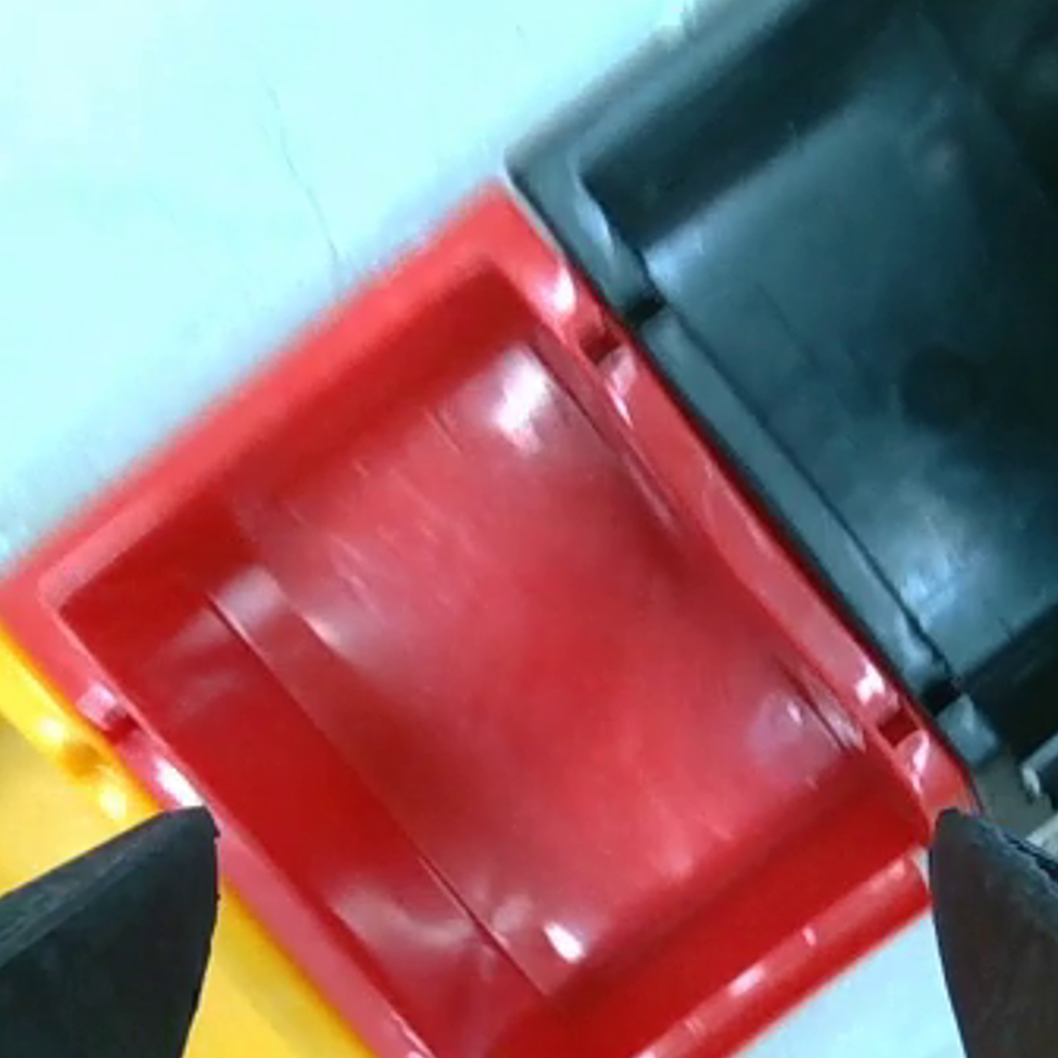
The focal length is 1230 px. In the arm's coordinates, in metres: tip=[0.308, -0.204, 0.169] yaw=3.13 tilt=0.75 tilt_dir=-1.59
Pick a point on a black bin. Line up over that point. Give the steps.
Black bin: at (955, 221)
Spot straight below the gripper: (587, 666)
Offset right in the picture ~ 0.088 m
Offset up in the picture ~ 0.109 m
Picture right, in the arm's axes = (cos(yaw), sin(yaw)) = (cos(3.13), sin(3.13)) = (-1.000, 0.012)
Picture up, in the arm's axes = (-sin(yaw), cos(yaw)) = (-0.012, -1.000)
Move = offset right * picture right + offset up * picture up = 0.088 * (-1.000, 0.012) + 0.109 * (-0.012, -1.000) = (-0.089, -0.108) m
New position = tip + move = (0.308, -0.204) + (-0.089, -0.108) = (0.219, -0.312) m
Length of the move = sqrt((-0.089)**2 + (-0.108)**2) = 0.140 m
Lined up to begin with (within 0.02 m)? 0.140 >= 0.02, so no
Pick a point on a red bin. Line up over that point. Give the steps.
Red bin: at (549, 760)
Spot straight below the gripper: (587, 666)
Offset right in the picture ~ -0.009 m
Offset up in the picture ~ -0.023 m
Picture right, in the arm's axes = (cos(yaw), sin(yaw)) = (cos(3.13), sin(3.13)) = (-1.000, 0.012)
Picture up, in the arm's axes = (-sin(yaw), cos(yaw)) = (-0.012, -1.000)
Move = offset right * picture right + offset up * picture up = -0.009 * (-1.000, 0.012) + (-0.023) * (-0.012, -1.000) = (0.009, 0.023) m
New position = tip + move = (0.308, -0.204) + (0.009, 0.023) = (0.317, -0.181) m
Length of the move = sqrt(0.009**2 + 0.023**2) = 0.025 m
Lined up to begin with (within 0.02 m)? 0.025 >= 0.02, so no
